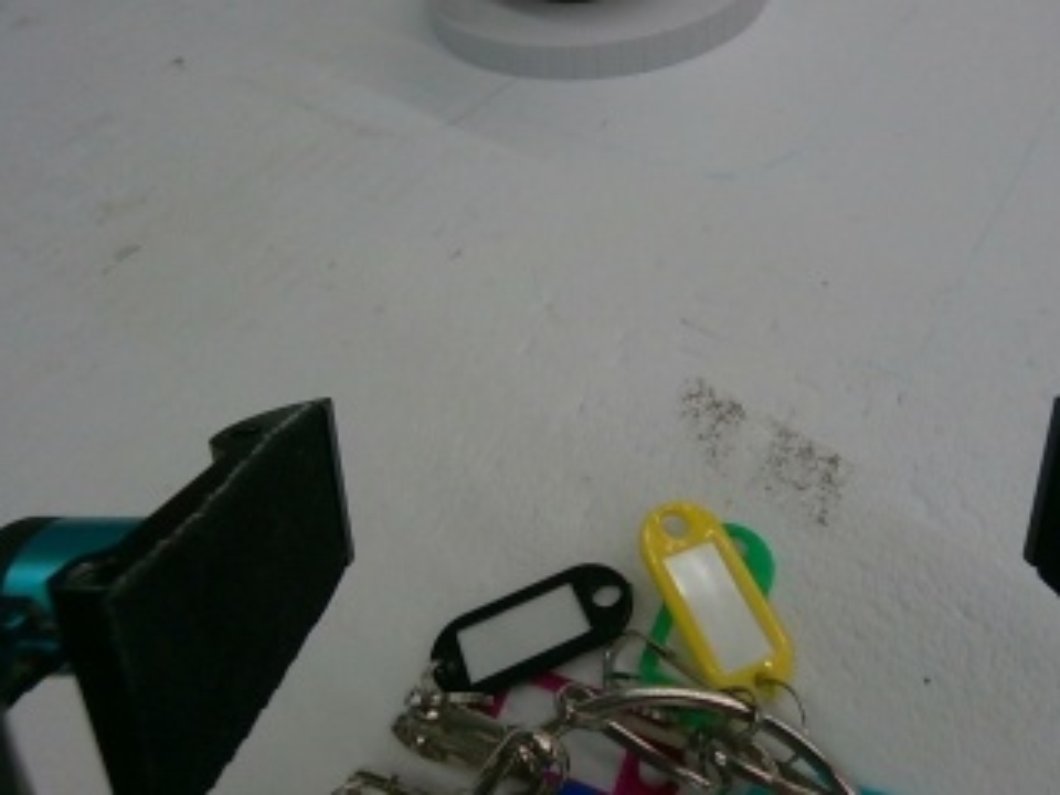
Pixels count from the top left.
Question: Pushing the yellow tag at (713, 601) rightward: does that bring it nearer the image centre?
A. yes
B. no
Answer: B

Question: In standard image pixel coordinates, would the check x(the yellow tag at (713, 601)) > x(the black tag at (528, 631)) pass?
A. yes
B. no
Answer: A

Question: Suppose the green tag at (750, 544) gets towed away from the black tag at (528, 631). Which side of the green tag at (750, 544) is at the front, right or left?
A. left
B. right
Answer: B

